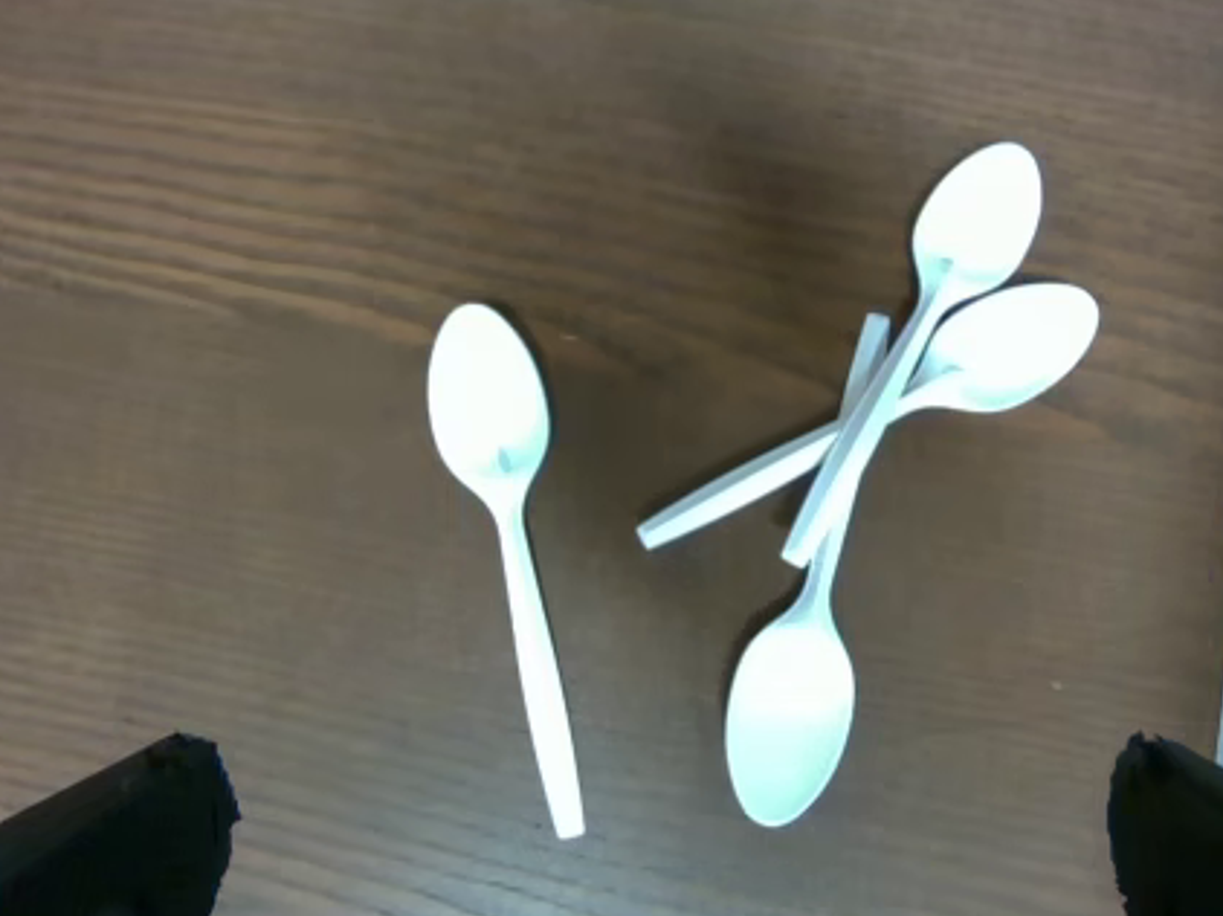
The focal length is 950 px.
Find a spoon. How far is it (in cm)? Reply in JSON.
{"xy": [488, 407], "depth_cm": 30.3}
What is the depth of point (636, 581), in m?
0.301
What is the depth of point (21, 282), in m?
0.323
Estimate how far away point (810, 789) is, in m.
0.281
